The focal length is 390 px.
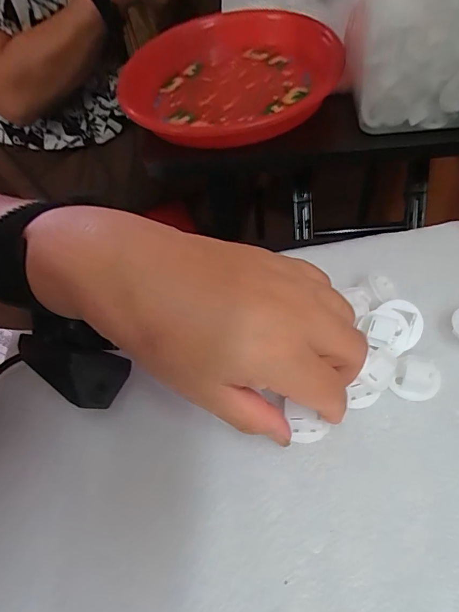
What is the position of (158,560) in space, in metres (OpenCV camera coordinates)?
(-0.037, 0.136, 0.183)

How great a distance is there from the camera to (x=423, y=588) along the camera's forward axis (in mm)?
149

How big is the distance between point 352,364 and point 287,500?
0.273ft

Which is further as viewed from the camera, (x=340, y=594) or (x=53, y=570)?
(x=53, y=570)

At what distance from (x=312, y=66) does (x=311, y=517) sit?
487 millimetres

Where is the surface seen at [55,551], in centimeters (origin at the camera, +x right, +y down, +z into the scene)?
(-9.2, 13.4, 19.4)

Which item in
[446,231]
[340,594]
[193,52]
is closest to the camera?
[340,594]

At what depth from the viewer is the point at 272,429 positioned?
0.19 meters

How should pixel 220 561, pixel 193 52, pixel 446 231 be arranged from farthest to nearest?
pixel 193 52
pixel 446 231
pixel 220 561

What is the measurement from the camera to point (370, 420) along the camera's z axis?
0.22 metres

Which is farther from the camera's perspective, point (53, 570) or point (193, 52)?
point (193, 52)

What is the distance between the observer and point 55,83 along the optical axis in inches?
25.94

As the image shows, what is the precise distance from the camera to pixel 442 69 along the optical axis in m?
0.38

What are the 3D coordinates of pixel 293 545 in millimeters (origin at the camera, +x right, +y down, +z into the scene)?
(34, 127, 175)

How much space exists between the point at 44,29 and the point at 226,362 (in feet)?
2.25

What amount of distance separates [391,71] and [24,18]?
1.700ft

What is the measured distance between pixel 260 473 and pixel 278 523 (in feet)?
0.10

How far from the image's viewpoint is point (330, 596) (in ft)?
0.51

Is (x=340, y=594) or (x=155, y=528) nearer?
(x=340, y=594)

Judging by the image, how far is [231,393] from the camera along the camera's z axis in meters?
0.18

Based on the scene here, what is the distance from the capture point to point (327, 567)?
6.46 inches

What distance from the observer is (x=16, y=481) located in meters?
0.23

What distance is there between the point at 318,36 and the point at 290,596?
1.812 feet
